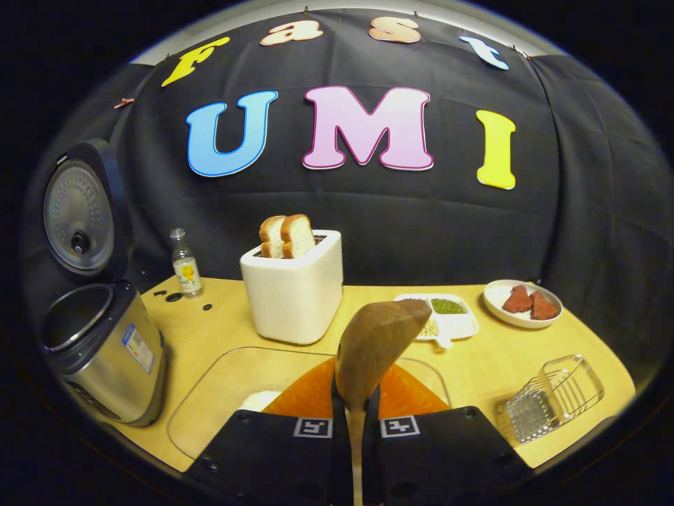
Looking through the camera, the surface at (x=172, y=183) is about 55.2 centimeters away.
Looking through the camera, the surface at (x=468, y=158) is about 51.6 centimeters away.
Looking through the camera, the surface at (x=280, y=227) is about 32.5 centimeters away.
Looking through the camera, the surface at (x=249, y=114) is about 49.5 centimeters away.
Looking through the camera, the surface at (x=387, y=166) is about 53.9 centimeters away.
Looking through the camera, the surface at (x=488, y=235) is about 58.3 centimeters away.
